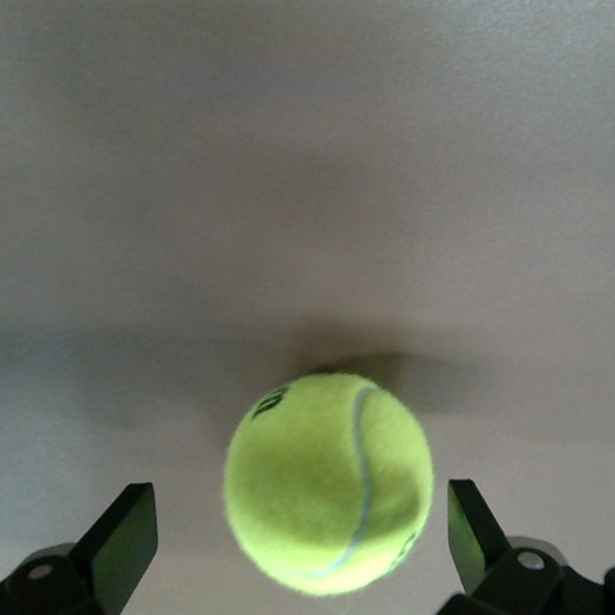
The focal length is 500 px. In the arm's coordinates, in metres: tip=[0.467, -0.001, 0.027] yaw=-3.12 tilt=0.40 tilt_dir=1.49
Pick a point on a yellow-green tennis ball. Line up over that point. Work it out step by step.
Yellow-green tennis ball: pixel (329, 474)
Spot straight below the gripper: (302, 489)
Gap right in the picture ≈ 0.010 m
Gap up in the picture ≈ 0.029 m
Picture right, in the arm's axes = (cos(yaw), sin(yaw)) = (cos(-3.12), sin(-3.12)) = (-1.000, -0.022)
Picture up, in the arm's axes = (-sin(yaw), cos(yaw)) = (0.022, -1.000)
Move = gap right × picture right + gap up × picture up = 0.010 × (-1.000, -0.022) + 0.029 × (0.022, -1.000) = (-0.009, -0.029) m
Goal = tip + move = (0.467, -0.001) + (-0.009, -0.029) = (0.458, -0.030) m
Length of the move = √((-0.009)² + (-0.029)²) = 0.030 m
Lined up already (within 0.02 m)? 0.030 ≥ 0.02, so no
